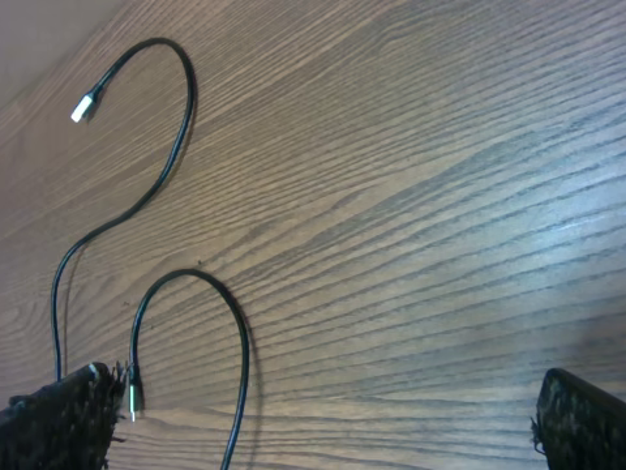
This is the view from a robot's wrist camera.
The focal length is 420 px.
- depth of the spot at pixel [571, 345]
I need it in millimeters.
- About 190 millimeters
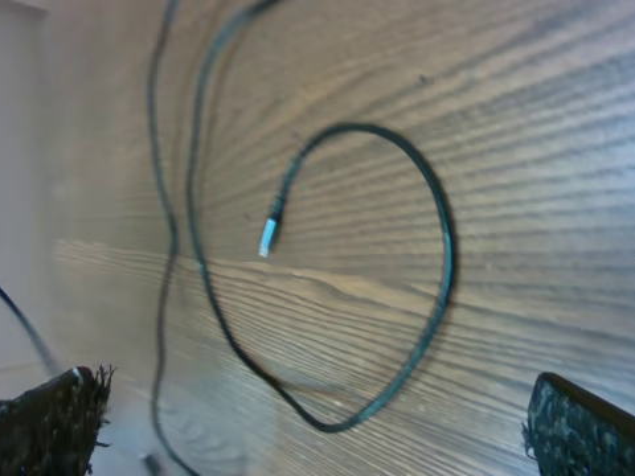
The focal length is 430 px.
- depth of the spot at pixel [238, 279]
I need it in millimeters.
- About 349 millimeters
